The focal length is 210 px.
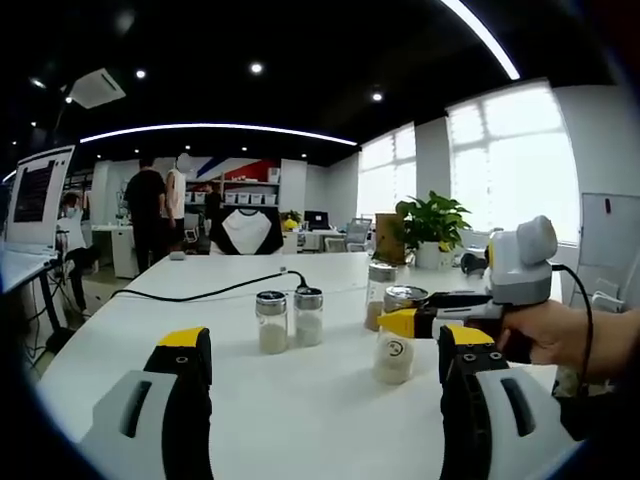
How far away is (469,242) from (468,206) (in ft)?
1.428

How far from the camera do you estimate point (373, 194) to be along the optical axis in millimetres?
3811

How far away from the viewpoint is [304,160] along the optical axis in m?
5.106

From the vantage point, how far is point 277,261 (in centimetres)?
94.6

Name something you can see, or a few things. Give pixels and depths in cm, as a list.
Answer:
- bottle (394, 358): 20.5 cm

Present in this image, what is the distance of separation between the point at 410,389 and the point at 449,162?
108.90 inches

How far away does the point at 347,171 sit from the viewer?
4650 mm

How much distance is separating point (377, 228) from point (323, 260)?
1.069 feet

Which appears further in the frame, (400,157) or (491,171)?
(400,157)

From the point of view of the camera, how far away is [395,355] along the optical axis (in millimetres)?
205

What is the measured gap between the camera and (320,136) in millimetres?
3523

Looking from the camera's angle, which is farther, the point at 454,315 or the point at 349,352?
the point at 349,352

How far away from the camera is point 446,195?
2.324 meters

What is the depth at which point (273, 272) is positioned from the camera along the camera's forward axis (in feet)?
2.431

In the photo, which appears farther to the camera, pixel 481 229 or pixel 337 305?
pixel 481 229

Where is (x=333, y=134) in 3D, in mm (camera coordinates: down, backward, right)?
(-2131, -3959, 125)

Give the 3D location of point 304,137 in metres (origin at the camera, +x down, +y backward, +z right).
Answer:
(-2.249, -4.309, -0.513)

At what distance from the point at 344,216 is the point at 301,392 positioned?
15.062 ft
